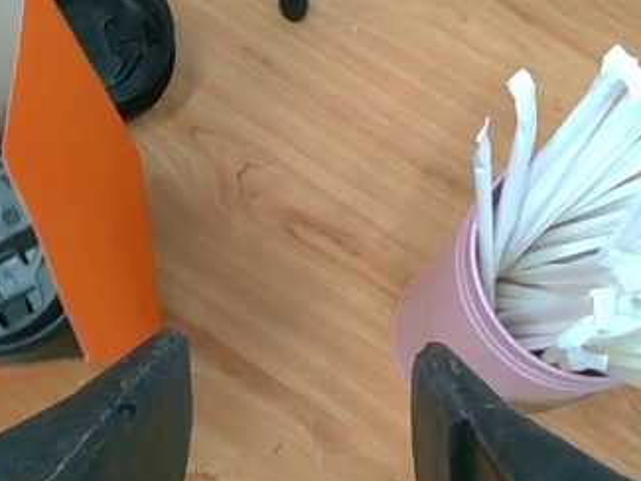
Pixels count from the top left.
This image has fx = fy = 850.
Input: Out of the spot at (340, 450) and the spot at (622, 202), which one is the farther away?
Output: the spot at (340, 450)
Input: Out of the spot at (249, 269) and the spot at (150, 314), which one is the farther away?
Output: the spot at (249, 269)
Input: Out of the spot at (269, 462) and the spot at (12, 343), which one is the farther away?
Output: the spot at (269, 462)
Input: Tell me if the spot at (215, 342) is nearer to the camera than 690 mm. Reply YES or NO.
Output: YES
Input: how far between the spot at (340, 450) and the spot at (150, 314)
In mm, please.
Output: approximately 134 mm
